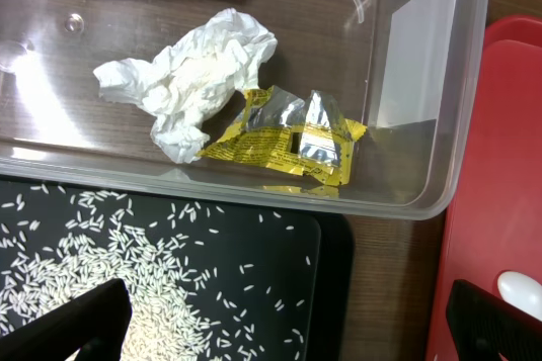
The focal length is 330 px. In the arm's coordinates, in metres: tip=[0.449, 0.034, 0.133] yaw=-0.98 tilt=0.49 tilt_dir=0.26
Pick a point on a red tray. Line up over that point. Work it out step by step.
Red tray: pixel (530, 220)
Going straight down, the gripper lands at: (256, 229)
Error right in the picture ≈ 0.233 m
Error up in the picture ≈ 0.001 m
Picture right, in the arm's axes = (cos(yaw), sin(yaw)) = (cos(-0.98), sin(-0.98)) = (0.557, -0.830)
Picture up, in the arm's axes = (-sin(yaw), cos(yaw)) = (0.830, 0.557)
Move = error right × picture right + error up × picture up = 0.233 × (0.557, -0.830) + 0.001 × (0.830, 0.557) = (0.131, -0.193) m
Target = tip + move = (0.449, 0.034) + (0.131, -0.193) = (0.580, -0.159) m
Distance to move = √(0.131² + (-0.193)²) = 0.233 m
Already lined up (within 0.02 m)? 0.233 ≥ 0.02, so no
